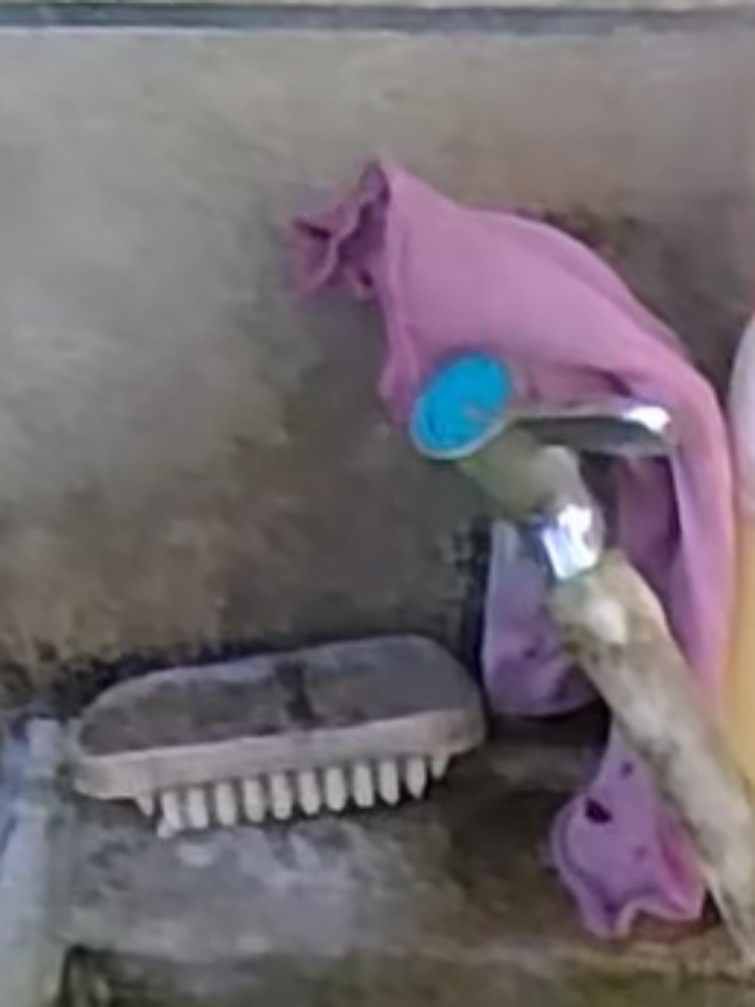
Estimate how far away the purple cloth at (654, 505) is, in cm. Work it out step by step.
Endpoints: (372, 162), (699, 917)
True size ≈ 21.6 cm
Size in the image = √((699 − 372)² + (917 − 162)²) = 823 px
Focal length ≈ 2100 px
Depth = focal length × true size / size in the image = 2100 × 21.6 / 823 = 55.1 cm
